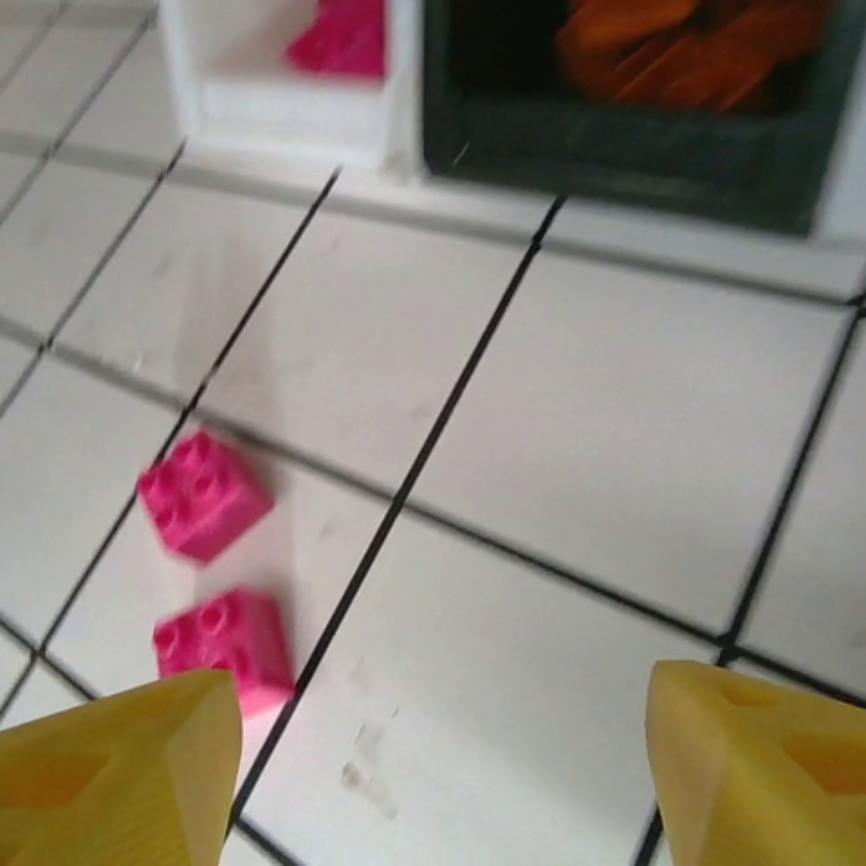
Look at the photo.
depth reading for the black container @ (502, 121) ... 21.3 centimetres
end effector line-up move for the white container @ (246, 100) ... Left: 7.0 centimetres and up: 6.8 centimetres
fingertip-to-black container @ (502, 121) lateral offset ... Right: 2.1 centimetres
vertical aim offset for the black container @ (502, 121), gripper frame ... Up: 6.3 centimetres
the white container @ (246, 100) approach depth from the gripper tips ... 22.8 centimetres
